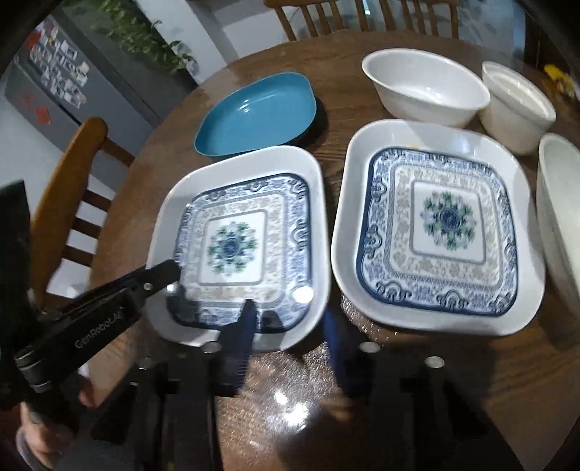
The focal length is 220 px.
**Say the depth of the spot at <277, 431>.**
10.4 centimetres

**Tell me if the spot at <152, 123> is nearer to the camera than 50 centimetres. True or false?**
false

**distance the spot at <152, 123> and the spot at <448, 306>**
117.4 centimetres

